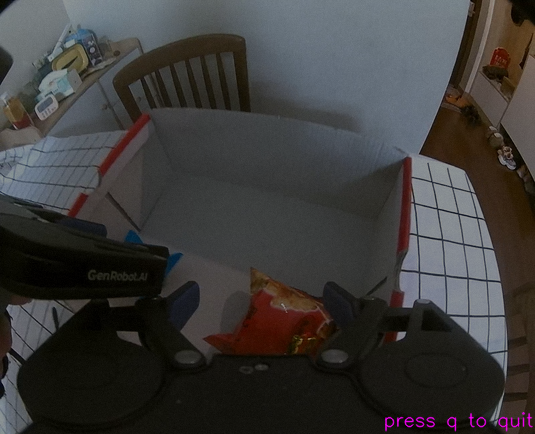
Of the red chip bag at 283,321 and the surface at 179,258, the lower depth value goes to the red chip bag at 283,321.
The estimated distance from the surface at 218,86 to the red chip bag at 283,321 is 87.4 centimetres.
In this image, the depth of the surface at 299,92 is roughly 92.5 centimetres.
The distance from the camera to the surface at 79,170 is 36.9 centimetres.
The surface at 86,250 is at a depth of 7.0 centimetres.
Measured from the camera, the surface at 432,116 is 84.8 centimetres away.
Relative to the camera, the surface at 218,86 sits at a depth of 79.7 centimetres.
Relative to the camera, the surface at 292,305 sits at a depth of 17.7 centimetres.
